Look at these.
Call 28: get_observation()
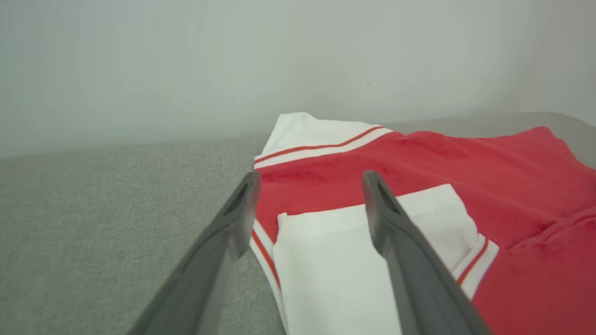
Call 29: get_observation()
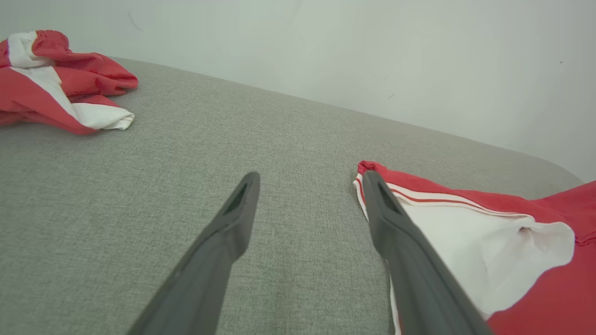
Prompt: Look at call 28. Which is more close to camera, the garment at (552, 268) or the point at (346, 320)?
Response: point at (346, 320)

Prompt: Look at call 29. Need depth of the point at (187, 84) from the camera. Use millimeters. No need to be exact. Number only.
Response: 349

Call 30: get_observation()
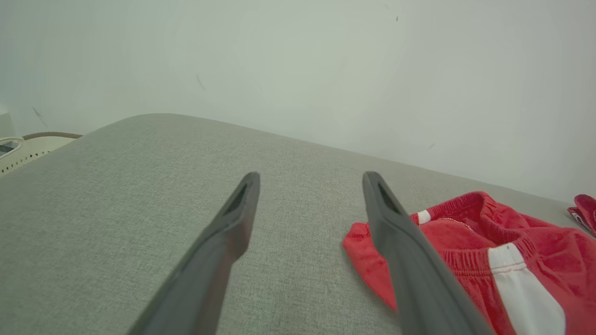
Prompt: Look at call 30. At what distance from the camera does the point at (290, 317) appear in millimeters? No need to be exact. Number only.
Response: 186

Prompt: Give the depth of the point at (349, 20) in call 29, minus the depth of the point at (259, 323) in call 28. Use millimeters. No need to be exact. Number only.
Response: 361

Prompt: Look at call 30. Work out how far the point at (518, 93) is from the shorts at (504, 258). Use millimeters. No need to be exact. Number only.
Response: 537

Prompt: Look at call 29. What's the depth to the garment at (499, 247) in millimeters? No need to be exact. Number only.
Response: 207

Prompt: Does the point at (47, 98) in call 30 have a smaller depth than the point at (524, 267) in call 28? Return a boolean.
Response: false

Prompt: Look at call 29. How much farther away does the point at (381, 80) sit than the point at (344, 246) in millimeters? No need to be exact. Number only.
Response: 379

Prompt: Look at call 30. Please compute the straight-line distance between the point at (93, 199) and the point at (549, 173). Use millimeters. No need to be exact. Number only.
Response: 891

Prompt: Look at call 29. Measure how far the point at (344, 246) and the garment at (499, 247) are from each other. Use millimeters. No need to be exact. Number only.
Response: 131

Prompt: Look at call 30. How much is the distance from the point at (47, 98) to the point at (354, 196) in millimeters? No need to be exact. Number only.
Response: 792

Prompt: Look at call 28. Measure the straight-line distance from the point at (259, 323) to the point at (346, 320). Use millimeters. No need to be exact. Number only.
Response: 48

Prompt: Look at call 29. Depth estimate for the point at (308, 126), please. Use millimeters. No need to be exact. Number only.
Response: 328

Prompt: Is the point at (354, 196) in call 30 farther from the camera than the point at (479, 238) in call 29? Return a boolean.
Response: true

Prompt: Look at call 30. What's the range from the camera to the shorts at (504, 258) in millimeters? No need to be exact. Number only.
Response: 179

